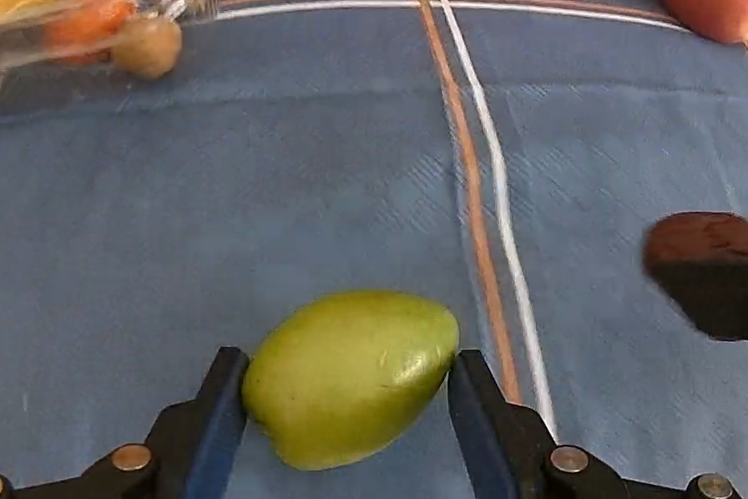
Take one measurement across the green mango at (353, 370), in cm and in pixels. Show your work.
Physical size ≈ 3.5 cm
Opposite edges: (302, 308), (403, 431)
Apparent size = sqrt((403 - 302)^2 + (431 - 308)^2) = 159 px
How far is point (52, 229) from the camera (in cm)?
15.3
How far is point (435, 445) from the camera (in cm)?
13.1
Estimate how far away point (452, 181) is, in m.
0.165
